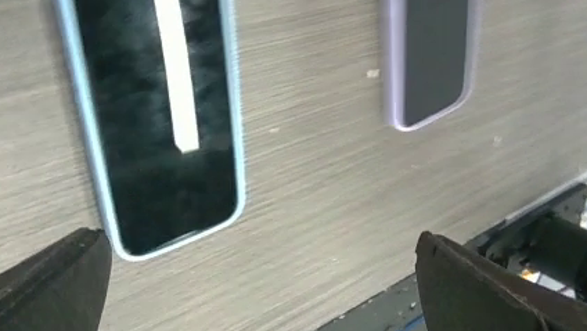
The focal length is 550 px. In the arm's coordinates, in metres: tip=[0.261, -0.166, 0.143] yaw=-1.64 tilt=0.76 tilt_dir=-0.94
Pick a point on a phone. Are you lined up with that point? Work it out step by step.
Phone: at (144, 2)
Where the gripper would land if lowered vertically: (98, 121)
Gap right in the picture ~ 0.027 m
Gap up in the picture ~ 0.049 m
Picture right, in the arm's axes = (cos(yaw), sin(yaw)) = (cos(-1.64), sin(-1.64)) = (-0.069, -0.998)
Picture up, in the arm's axes = (-sin(yaw), cos(yaw)) = (0.998, -0.069)
Move = gap right * picture right + gap up * picture up = 0.027 * (-0.069, -0.998) + 0.049 * (0.998, -0.069) = (0.047, -0.030) m
Goal = tip + move = (0.261, -0.166) + (0.047, -0.030) = (0.308, -0.196) m
Distance to move = sqrt(0.047**2 + (-0.030)**2) = 0.056 m
Lined up (within 0.02 m)? 0.056 >= 0.02, so no
